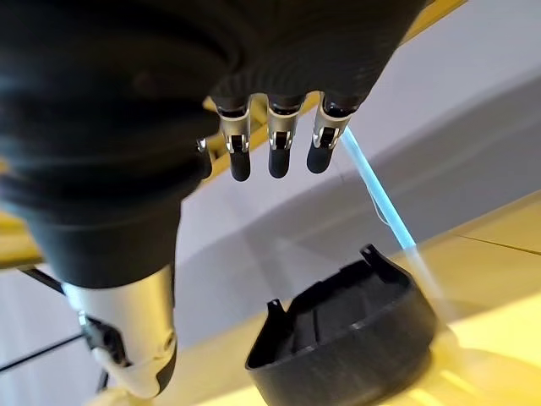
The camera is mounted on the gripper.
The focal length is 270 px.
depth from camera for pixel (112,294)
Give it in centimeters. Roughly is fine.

It's 7 cm away.

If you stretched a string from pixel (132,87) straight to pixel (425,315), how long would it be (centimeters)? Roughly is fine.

I'd say 27 cm.

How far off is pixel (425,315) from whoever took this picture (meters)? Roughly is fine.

Pixel (425,315) sits about 0.23 m away.

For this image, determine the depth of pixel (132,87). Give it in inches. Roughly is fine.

Its depth is about 2 in.

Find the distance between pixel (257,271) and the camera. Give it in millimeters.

I'd estimate 791 mm.

